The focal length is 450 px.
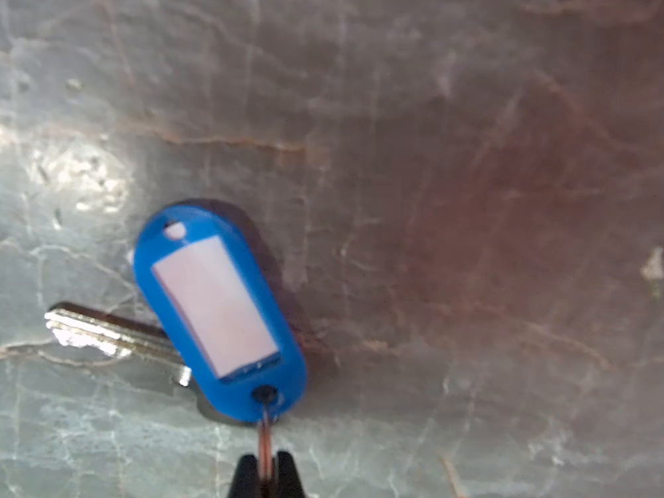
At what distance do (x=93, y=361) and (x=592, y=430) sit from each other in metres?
0.12

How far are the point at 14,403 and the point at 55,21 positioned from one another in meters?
0.08

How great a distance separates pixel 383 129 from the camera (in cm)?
7.7

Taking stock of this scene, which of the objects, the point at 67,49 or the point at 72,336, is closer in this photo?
the point at 67,49

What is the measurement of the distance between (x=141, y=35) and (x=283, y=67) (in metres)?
0.02

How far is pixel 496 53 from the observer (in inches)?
2.93

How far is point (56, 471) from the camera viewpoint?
0.10 meters

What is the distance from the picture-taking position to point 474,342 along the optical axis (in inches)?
4.08

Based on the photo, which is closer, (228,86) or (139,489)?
(228,86)

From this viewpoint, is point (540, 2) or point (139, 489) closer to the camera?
point (540, 2)

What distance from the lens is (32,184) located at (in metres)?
0.07

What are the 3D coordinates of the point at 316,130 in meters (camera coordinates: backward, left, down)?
(-0.075, 0.003, -0.019)

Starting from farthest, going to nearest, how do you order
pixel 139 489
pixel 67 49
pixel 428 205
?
pixel 139 489 > pixel 428 205 > pixel 67 49

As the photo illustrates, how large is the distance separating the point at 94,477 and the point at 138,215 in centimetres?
7.1

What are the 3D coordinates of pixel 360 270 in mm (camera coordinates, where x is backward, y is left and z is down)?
(-90, -5, 4)

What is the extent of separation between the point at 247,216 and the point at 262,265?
0.01 metres

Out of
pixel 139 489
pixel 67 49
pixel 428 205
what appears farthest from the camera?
pixel 139 489

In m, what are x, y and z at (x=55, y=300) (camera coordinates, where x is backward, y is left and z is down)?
(-0.081, 0.055, 0.010)

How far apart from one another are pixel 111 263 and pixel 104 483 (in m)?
0.06

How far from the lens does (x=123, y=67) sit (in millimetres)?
64

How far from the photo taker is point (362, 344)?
0.10m

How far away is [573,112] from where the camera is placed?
0.08 m

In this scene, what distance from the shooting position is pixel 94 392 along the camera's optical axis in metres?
0.09
